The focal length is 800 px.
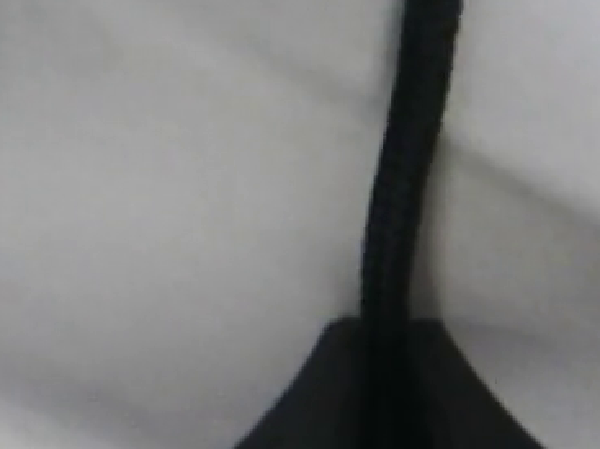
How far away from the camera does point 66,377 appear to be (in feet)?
0.431

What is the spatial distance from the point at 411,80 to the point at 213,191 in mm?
32

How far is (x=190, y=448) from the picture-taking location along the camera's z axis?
0.438ft

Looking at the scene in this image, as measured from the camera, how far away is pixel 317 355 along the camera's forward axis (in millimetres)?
104

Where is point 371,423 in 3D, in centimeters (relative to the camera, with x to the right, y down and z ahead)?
(1.1, 2.9, 11.8)

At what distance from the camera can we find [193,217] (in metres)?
0.116

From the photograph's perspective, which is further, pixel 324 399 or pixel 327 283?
pixel 327 283

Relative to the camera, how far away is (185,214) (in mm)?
116

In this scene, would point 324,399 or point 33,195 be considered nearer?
point 324,399

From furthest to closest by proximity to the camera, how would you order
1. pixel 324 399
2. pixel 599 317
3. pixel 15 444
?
pixel 15 444 > pixel 599 317 > pixel 324 399

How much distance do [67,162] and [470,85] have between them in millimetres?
57

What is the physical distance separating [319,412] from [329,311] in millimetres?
31

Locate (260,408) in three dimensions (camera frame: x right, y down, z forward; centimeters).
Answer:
(-0.6, 2.9, 12.8)

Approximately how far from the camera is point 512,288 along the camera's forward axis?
11.3 cm

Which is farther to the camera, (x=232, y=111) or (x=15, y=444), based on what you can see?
(x=15, y=444)

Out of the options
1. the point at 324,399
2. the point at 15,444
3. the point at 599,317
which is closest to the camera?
the point at 324,399

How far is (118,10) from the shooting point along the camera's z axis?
0.344ft

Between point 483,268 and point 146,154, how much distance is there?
0.050 meters

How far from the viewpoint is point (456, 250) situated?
0.366ft

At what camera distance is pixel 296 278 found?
11.8 cm

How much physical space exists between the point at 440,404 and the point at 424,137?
3.4cm

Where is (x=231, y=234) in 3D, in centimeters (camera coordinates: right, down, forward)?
(-1.0, 0.1, 11.6)

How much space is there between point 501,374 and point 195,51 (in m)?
0.064
